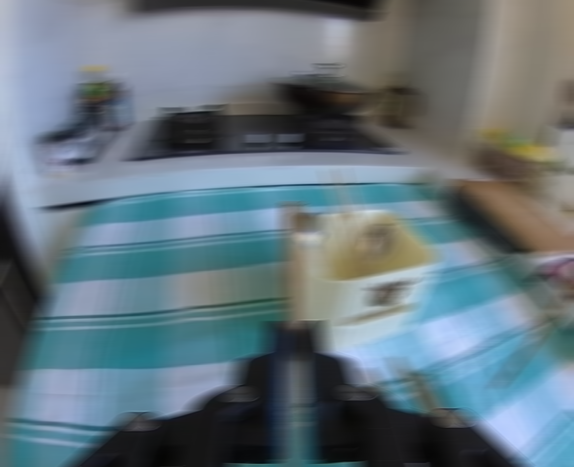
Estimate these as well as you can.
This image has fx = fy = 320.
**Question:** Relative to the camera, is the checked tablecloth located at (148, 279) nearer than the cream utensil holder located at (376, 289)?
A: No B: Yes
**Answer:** A

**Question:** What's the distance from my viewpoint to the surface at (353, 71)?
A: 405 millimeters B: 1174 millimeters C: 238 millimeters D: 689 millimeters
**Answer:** B

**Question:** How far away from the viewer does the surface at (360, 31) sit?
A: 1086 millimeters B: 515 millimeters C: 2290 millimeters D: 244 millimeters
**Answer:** A

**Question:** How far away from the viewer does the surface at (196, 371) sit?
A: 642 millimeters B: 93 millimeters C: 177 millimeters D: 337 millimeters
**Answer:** D

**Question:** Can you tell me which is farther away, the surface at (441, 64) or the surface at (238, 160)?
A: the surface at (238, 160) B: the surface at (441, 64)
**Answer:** B

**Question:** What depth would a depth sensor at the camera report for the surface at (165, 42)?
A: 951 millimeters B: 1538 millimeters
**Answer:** A

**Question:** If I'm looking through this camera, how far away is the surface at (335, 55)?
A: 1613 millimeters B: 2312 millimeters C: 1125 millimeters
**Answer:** C

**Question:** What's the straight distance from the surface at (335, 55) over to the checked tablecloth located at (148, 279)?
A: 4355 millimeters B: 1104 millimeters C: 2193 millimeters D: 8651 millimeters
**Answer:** B

